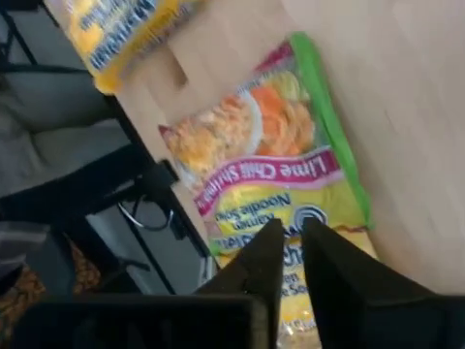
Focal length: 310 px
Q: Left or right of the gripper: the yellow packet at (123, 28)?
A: left
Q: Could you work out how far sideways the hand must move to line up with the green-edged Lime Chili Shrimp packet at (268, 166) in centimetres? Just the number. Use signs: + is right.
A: -0.5
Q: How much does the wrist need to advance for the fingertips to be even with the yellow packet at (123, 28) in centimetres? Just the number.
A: 14.2
